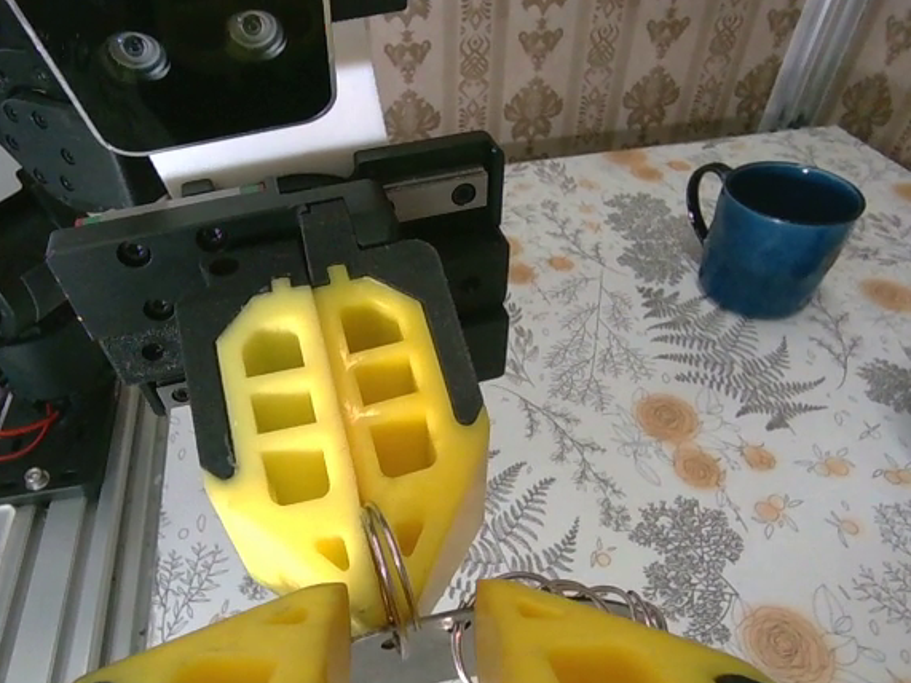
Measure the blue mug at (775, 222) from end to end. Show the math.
Physical size ~ 11.5 cm
Endpoints: (775, 161), (775, 316)
Size in pixels = 316 - 161 = 155 px
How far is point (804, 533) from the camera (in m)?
0.34
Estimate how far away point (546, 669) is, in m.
0.07
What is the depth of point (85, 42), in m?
0.10
